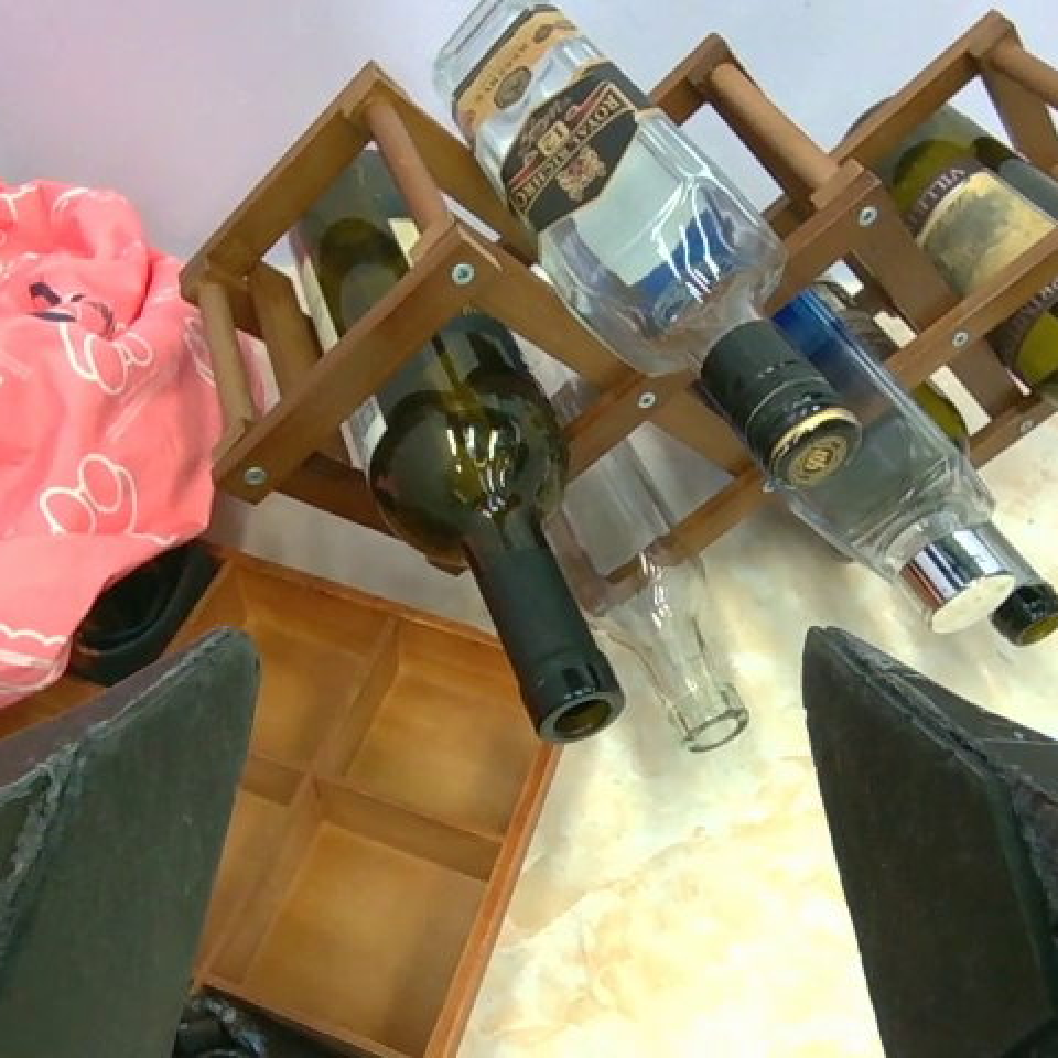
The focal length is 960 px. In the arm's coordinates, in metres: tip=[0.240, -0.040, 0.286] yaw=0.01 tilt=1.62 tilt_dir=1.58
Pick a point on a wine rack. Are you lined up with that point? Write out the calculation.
Wine rack: at (832, 219)
Spot straight below the gripper: below the picture
Offset right in the picture: about 0.113 m
Offset up in the picture: about 0.228 m
Picture right, in the arm's axes = (cos(yaw), sin(yaw)) = (cos(0.01), sin(0.01)) = (1.000, 0.010)
Picture up, in the arm's axes = (-sin(yaw), cos(yaw)) = (-0.010, 1.000)
Move = offset right * picture right + offset up * picture up = 0.113 * (1.000, 0.010) + 0.228 * (-0.010, 1.000) = (0.111, 0.229) m
Goal = tip + move = (0.240, -0.040) + (0.111, 0.229) = (0.351, 0.189) m
Distance to move = sqrt(0.111^2 + 0.229^2) = 0.254 m
Lined up (within 0.02 m)? 0.254 >= 0.02, so no
